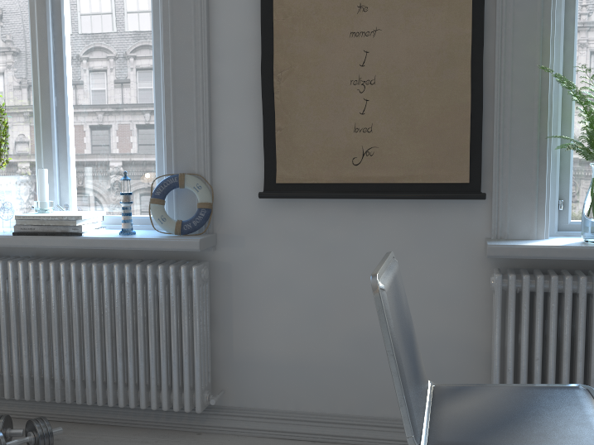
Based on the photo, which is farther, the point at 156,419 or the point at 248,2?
the point at 156,419

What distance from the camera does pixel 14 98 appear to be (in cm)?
299

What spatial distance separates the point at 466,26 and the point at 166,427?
1814 millimetres

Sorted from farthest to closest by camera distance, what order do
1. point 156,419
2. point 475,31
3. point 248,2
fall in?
point 156,419, point 248,2, point 475,31

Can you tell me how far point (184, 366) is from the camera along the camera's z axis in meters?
2.65

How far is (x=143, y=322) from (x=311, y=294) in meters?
0.62

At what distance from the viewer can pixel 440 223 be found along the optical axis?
8.37ft

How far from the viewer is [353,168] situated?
257cm

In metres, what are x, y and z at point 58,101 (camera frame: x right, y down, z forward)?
(-0.95, -0.48, 2.92)

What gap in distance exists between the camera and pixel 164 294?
8.67 feet

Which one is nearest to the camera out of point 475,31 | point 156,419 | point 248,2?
point 475,31

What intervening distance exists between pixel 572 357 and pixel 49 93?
2175mm

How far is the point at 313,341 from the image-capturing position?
2.69 m

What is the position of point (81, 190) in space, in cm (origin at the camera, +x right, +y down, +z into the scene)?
(-87, -13, 296)

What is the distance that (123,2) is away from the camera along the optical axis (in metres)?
2.85

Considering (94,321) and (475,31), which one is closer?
(475,31)

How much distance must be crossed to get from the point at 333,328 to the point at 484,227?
647mm

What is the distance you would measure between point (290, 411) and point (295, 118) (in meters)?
1.08

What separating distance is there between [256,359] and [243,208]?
0.57 meters

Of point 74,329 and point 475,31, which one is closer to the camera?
point 475,31

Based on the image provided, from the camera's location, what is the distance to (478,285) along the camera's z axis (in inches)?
100

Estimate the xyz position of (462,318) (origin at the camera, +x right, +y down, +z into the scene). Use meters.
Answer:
(0.58, 0.33, 2.56)

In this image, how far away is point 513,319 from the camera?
2387mm
